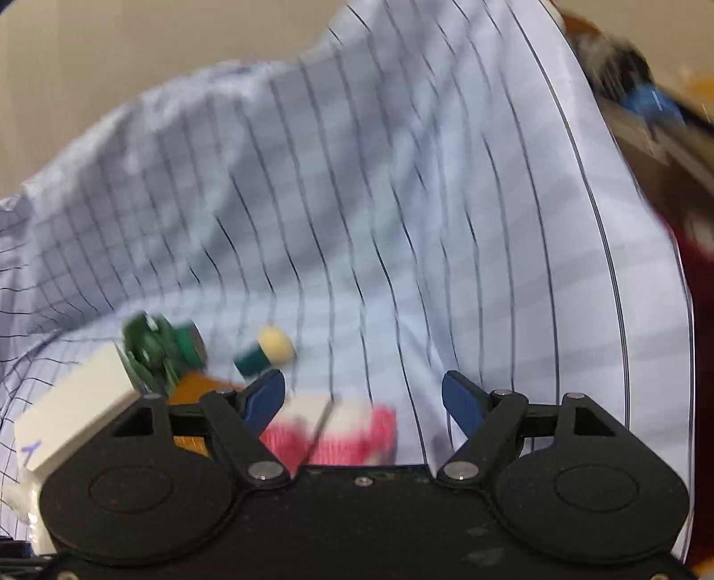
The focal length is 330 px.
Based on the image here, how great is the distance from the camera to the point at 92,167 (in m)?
0.290

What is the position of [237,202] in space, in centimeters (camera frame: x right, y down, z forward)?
(-13.7, -9.9, 33.0)

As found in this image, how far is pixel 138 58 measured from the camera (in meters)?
0.268

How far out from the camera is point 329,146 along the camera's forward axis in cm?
30.0

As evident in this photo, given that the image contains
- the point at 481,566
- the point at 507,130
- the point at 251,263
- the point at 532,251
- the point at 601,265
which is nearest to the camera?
the point at 481,566

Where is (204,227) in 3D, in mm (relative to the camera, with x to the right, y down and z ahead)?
(-187, -78, 351)

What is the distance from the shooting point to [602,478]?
0.044 metres

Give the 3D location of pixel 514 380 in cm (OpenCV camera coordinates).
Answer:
(8.1, 4.7, 16.4)

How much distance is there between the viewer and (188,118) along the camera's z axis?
0.977 feet

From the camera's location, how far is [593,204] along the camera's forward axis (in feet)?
0.405

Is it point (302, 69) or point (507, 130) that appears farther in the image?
point (302, 69)

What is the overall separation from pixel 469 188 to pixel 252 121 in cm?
21.8

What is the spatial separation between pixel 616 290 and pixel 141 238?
474mm

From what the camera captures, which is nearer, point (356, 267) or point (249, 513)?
point (249, 513)

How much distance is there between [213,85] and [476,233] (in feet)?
1.069

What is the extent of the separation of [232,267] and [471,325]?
0.284m

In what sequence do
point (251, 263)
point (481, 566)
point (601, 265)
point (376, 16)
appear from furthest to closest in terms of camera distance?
point (251, 263) > point (376, 16) > point (601, 265) > point (481, 566)

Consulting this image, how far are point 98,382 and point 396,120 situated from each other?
38.9cm

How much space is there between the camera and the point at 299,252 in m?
0.356

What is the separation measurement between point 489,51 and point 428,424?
339mm

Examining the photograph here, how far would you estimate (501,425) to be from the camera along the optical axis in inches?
2.84

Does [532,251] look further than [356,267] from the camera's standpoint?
No

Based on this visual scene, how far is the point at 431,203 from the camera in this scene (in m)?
0.289
